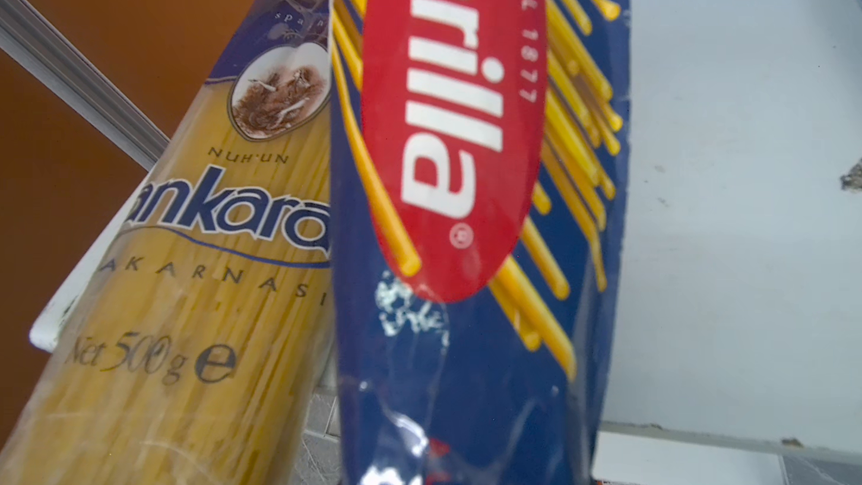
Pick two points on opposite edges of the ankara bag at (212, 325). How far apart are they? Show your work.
Actual span ~ 7.5 cm
Endpoints: (97, 264), (317, 381)
Span in the image = sqrt((317 - 97)**2 + (381 - 264)**2) = 249 px
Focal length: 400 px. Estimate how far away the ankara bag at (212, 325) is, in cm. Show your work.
Depth = focal length * actual span / span in the image = 400 * 7.5 / 249 = 12.0 cm
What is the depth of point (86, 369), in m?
0.103
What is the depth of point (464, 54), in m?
0.065
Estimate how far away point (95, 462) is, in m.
0.092
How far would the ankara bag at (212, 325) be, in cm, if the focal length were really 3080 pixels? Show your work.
Depth = focal length * actual span / span in the image = 3080 * 7.5 / 249 = 92.8 cm
